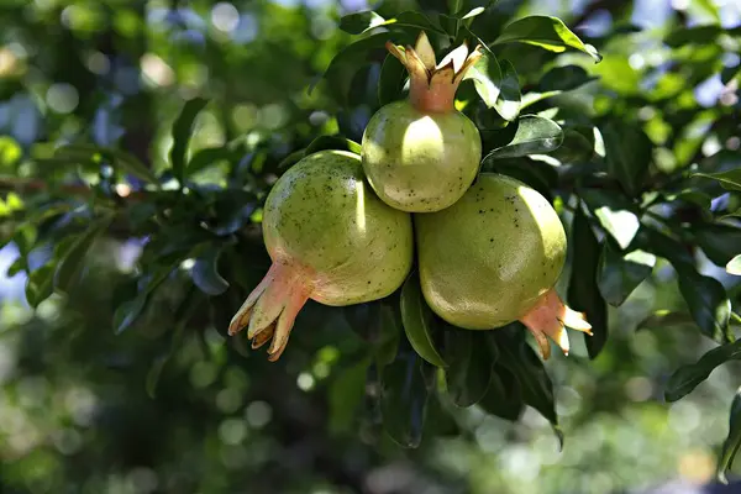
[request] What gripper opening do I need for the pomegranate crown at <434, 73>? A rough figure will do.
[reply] 3 centimeters
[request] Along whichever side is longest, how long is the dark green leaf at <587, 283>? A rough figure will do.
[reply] 7 centimeters
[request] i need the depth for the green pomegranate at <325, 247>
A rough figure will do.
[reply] 43 centimeters
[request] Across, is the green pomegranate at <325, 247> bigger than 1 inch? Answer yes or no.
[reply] Yes
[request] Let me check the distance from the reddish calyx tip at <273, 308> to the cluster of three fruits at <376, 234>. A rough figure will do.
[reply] 5 centimeters
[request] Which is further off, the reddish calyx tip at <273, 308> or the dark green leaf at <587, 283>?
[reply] The dark green leaf
